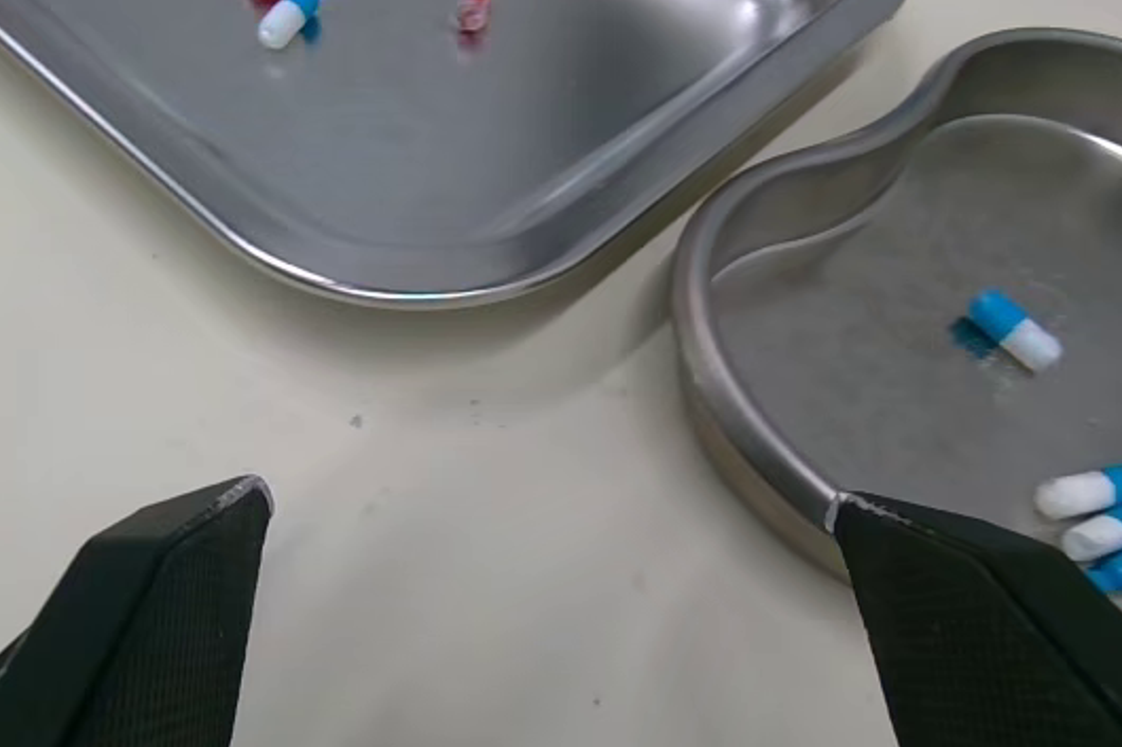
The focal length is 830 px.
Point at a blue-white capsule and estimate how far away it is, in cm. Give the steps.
Location: (996, 314)
Edge pixels: (977, 299), (1053, 363)
Apparent span = √((1053 − 977)² + (363 − 299)²) = 99 px
Real span ≈ 2.1 cm
Depth = focal length × real span / apparent span = 830 × 2.1 / 99 = 17.6 cm
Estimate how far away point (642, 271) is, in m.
0.18
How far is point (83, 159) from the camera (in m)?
0.19
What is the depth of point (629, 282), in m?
0.18
